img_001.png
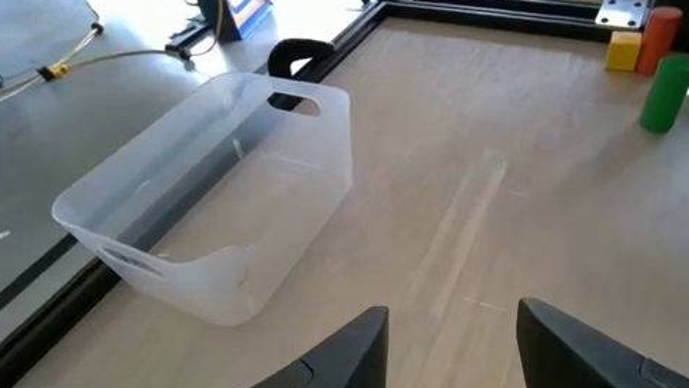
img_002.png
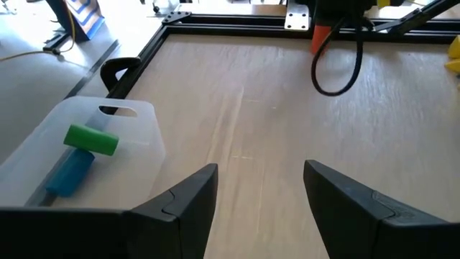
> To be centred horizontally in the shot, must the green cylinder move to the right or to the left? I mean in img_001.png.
left
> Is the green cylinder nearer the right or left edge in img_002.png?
left
